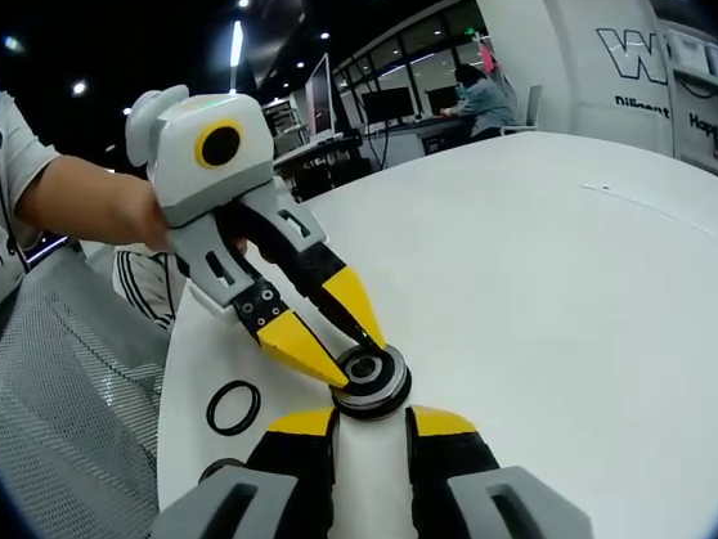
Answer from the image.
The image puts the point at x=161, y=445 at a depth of 0.128 metres.
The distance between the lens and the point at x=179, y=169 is 0.106 metres.
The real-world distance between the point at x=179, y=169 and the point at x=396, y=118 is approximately 2.563 metres.
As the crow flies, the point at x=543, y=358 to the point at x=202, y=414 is 0.224 metres.
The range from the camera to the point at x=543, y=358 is 0.119 metres.
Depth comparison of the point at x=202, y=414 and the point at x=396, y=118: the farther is the point at x=396, y=118.
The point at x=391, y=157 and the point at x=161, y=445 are 2.209 metres apart.
